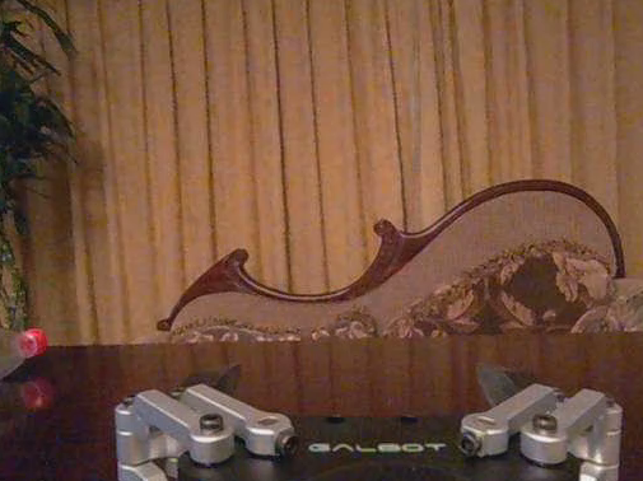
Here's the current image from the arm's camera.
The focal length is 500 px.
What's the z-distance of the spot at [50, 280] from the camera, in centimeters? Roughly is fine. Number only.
263
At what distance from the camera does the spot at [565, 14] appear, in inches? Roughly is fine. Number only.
86
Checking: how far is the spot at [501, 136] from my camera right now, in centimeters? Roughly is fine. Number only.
224
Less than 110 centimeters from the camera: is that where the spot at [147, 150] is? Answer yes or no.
no
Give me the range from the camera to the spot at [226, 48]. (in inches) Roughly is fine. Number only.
96
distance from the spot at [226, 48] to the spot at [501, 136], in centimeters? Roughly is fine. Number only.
137
